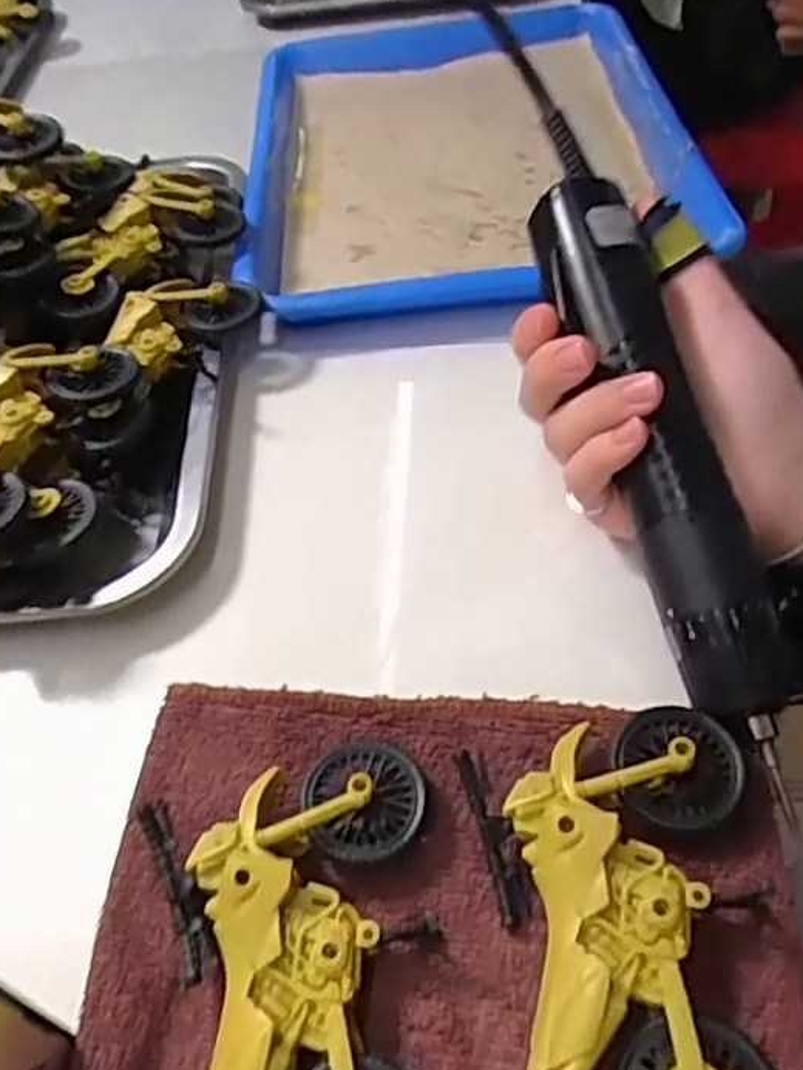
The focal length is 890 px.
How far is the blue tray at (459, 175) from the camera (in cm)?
55.1
